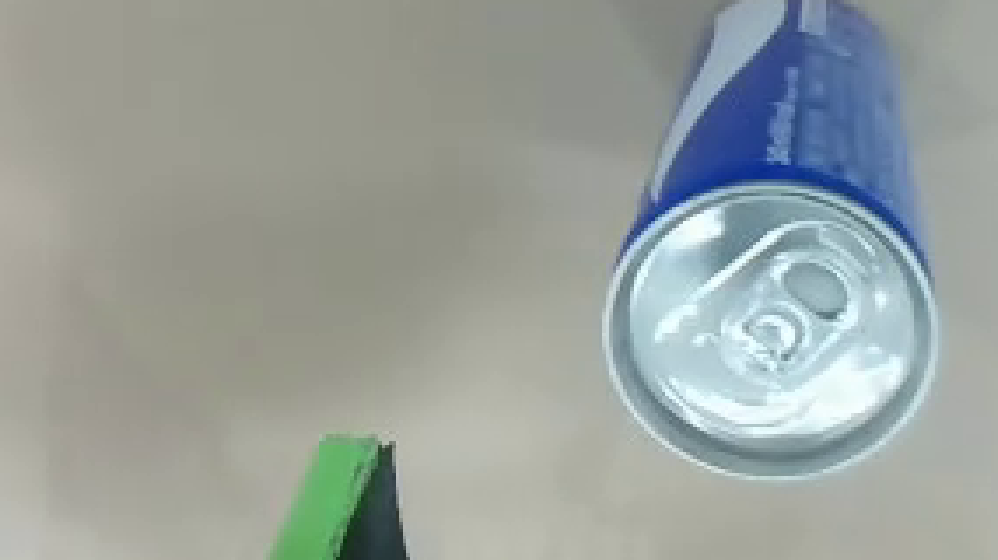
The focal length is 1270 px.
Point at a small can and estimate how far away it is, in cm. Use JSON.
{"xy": [768, 292], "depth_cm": 19.0}
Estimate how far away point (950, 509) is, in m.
0.347
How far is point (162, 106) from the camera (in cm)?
33.8
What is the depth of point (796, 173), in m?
0.187
